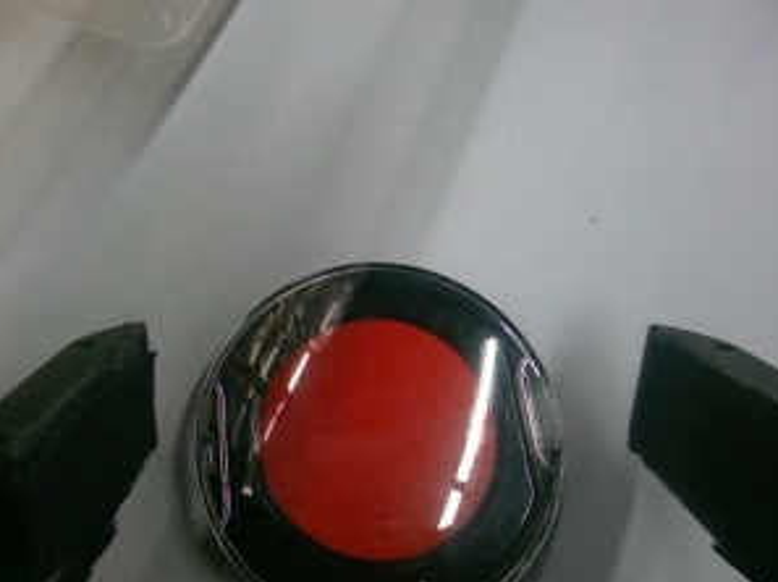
**Question:** Hey, how wide's the round red-centred disc (cm)? A rough figure will do. Answer in JSON.
**Answer:** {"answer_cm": 4}

